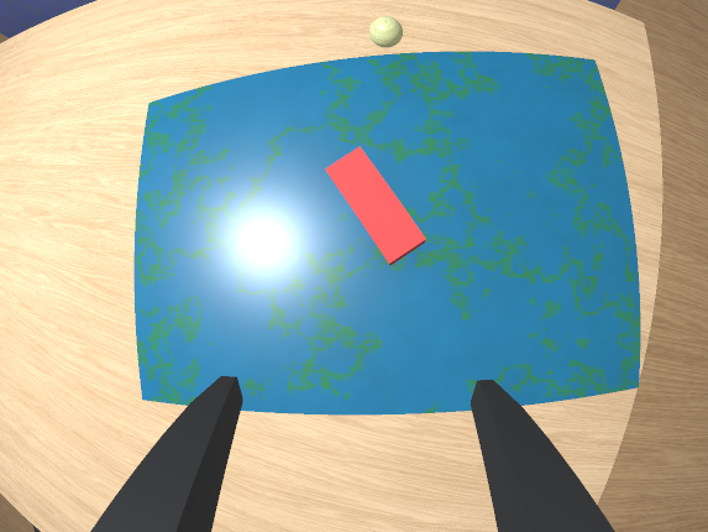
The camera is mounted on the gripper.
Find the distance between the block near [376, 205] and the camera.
36 centimetres

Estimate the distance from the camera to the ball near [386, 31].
36 centimetres

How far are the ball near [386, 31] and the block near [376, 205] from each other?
21 centimetres

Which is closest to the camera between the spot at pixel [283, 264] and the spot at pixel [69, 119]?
the spot at pixel [283, 264]

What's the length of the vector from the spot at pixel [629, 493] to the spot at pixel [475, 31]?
170 centimetres

